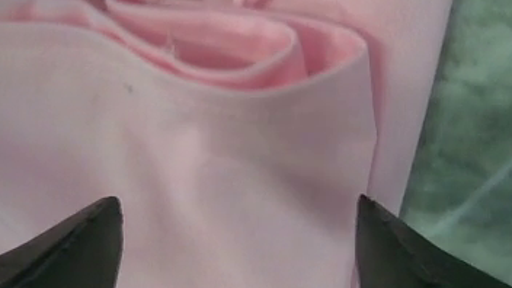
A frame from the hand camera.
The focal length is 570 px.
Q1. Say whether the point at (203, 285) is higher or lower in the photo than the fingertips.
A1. lower

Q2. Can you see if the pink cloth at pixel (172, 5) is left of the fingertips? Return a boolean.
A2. true

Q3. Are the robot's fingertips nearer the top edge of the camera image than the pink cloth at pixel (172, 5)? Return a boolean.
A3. false

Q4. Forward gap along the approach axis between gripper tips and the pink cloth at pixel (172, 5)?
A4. ~55 millimetres

